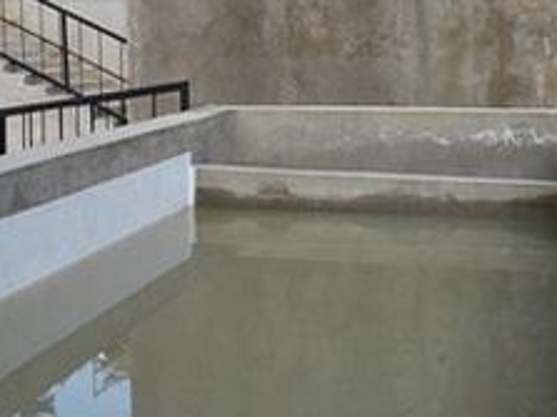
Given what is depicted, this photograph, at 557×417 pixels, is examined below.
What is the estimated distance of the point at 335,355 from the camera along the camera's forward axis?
15.2 feet

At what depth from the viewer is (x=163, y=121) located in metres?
6.90

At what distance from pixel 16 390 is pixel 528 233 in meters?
3.04

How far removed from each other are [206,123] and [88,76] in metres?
6.97

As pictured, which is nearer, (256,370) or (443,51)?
(256,370)

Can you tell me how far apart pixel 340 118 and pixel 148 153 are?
167 cm

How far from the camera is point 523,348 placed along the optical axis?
183 inches

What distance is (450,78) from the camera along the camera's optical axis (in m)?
9.11

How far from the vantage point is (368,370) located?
4449mm

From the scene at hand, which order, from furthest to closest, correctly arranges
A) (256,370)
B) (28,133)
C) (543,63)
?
(28,133) → (543,63) → (256,370)

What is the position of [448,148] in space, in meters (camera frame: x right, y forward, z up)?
(0.99, 7.56, 0.35)

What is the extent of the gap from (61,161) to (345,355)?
152 centimetres

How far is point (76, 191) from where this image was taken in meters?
5.57

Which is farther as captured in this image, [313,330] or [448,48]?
[448,48]

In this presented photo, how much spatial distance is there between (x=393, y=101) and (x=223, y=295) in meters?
4.18

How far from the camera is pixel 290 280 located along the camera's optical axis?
5590mm

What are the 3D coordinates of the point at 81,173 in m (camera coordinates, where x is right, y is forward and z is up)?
(-0.86, 5.61, 0.15)

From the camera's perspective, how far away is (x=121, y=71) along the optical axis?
14.2 m

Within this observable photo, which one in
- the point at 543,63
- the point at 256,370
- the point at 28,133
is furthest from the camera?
the point at 28,133

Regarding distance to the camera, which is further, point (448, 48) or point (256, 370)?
point (448, 48)

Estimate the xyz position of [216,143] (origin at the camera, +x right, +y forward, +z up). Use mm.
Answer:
(-368, 7575, 383)

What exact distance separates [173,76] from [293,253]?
409 cm

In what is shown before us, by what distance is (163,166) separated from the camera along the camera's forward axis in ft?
21.6
